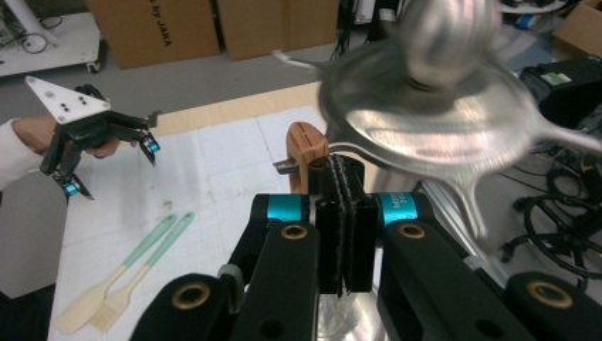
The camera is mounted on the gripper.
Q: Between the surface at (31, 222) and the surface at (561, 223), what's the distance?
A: 2.007 m
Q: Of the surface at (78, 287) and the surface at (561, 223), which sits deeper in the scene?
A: The surface at (561, 223)
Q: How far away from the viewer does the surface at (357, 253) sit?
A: 0.085 m
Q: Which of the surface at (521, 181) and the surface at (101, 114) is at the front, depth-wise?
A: The surface at (101, 114)
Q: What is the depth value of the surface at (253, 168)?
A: 0.596 m
